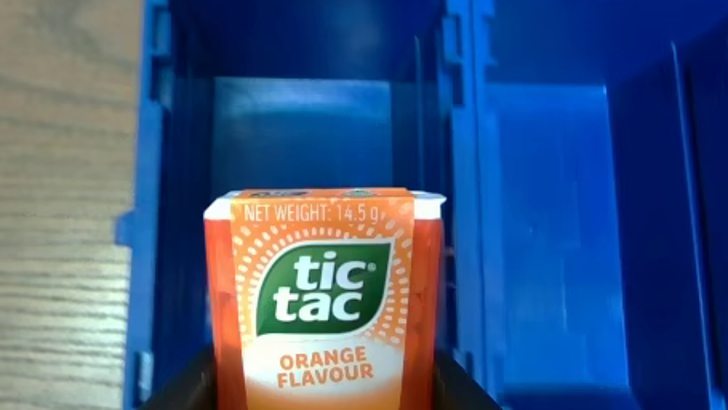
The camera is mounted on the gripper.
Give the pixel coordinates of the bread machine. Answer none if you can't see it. none
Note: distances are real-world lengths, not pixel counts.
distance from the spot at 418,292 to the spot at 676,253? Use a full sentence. The spot at 418,292 and the spot at 676,253 sit about 7 inches from each other.
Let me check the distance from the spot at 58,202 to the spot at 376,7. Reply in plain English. Straight-line distance, the spot at 58,202 to the spot at 376,7: 6 inches.
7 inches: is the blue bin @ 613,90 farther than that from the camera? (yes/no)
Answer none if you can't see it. Yes
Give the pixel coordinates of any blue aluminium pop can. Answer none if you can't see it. none
